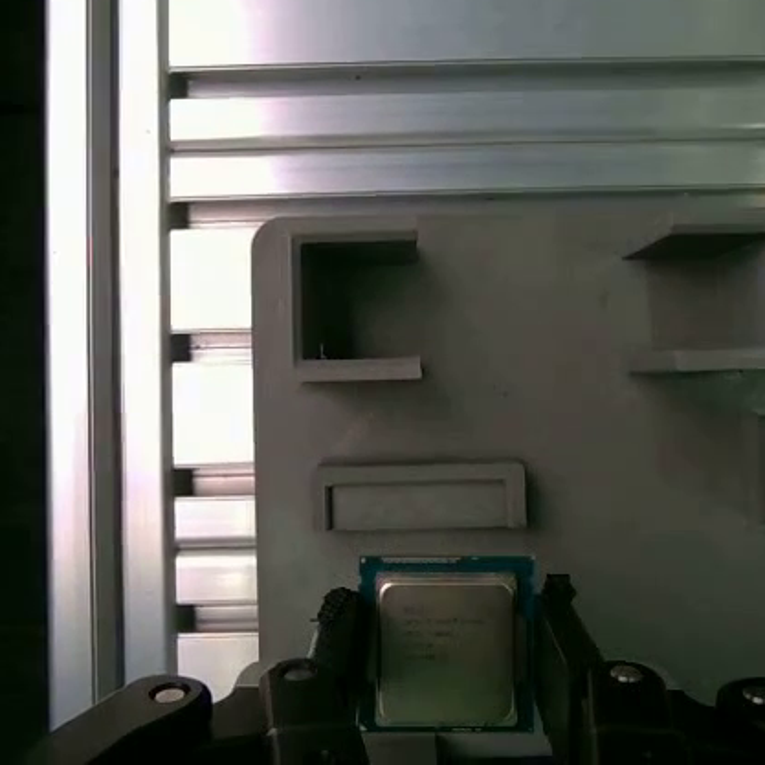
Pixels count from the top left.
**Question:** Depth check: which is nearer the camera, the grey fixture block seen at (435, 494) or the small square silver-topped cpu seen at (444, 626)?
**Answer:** The small square silver-topped cpu is closer to the camera.

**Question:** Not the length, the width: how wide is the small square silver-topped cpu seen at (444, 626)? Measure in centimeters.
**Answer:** Something like 2.9 cm.

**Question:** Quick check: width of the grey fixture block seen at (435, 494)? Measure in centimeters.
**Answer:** The grey fixture block seen at (435, 494): about 1.8 cm.

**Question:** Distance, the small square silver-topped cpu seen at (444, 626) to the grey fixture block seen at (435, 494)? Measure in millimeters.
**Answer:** Best guess: 53 mm.

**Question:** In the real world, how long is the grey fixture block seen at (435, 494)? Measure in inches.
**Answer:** Approximately 2.2 in.

